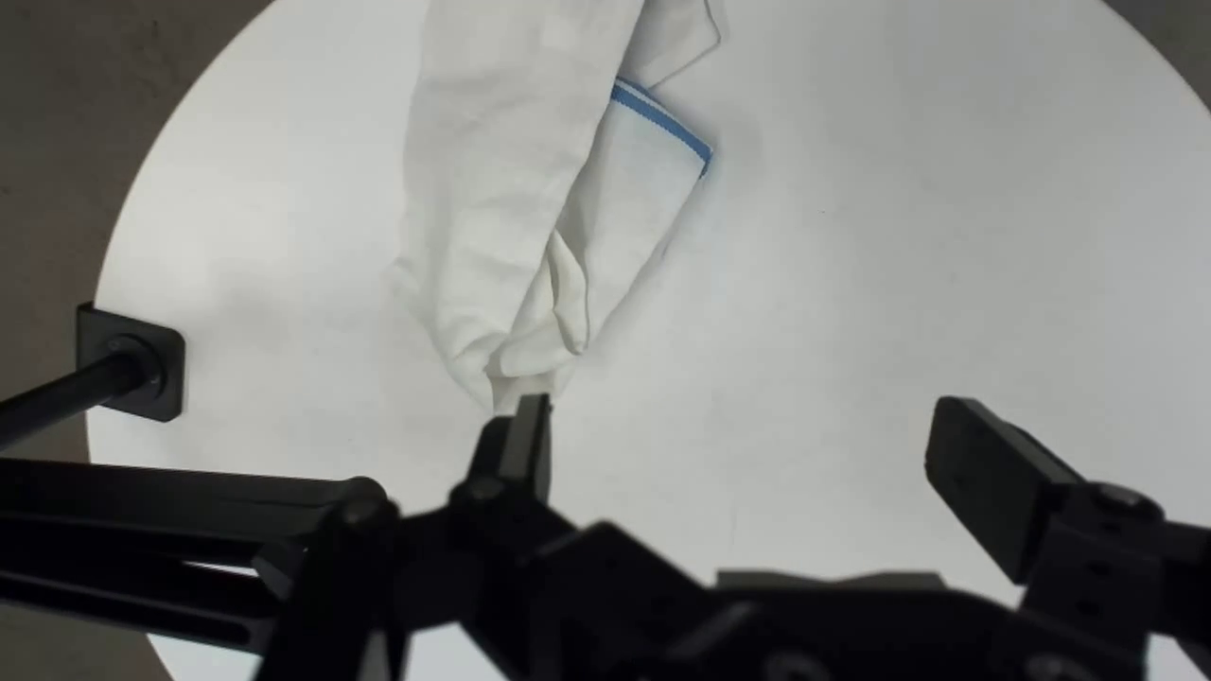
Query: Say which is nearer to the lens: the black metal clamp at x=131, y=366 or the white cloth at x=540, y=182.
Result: the white cloth
